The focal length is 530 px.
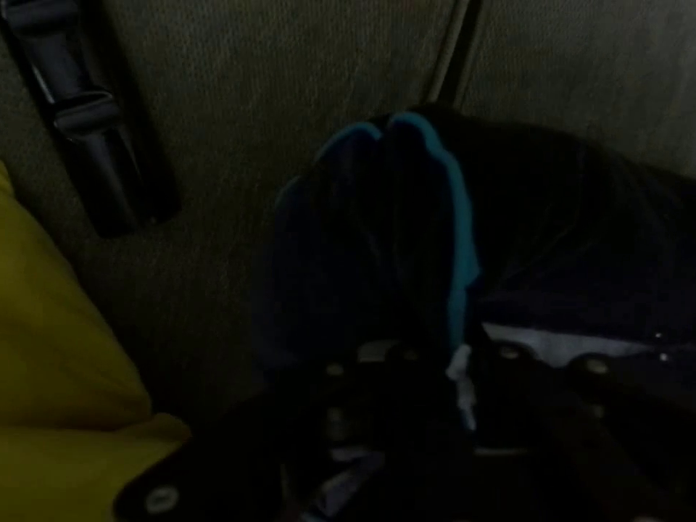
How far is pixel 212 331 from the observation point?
0.331m

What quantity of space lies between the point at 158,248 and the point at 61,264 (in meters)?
0.052

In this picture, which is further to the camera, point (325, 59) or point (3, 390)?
point (325, 59)

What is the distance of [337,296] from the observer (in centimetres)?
18.8

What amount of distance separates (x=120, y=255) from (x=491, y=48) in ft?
0.845

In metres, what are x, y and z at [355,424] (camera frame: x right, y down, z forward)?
(0.002, 0.037, 0.121)

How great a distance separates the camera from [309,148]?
316 mm

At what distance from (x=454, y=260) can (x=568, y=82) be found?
0.254 m

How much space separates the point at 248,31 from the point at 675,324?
0.244 meters

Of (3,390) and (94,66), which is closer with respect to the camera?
(3,390)

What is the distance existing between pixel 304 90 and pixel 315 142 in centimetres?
3.0

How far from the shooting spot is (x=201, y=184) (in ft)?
0.988

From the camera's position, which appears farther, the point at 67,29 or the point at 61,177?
the point at 61,177

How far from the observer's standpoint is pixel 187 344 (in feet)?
1.078

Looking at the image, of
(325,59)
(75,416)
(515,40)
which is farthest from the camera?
(515,40)

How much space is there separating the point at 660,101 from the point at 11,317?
42.0 centimetres

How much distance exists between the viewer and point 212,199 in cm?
30.6

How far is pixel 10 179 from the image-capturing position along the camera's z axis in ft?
0.882

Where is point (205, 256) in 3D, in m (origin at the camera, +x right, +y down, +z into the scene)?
(-0.085, -0.003, 0.316)

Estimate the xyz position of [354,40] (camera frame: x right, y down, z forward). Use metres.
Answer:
(0.004, -0.126, 0.305)

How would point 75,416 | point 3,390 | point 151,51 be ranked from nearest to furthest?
point 3,390 → point 75,416 → point 151,51

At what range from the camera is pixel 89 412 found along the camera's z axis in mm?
242

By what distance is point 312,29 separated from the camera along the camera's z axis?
0.295 m
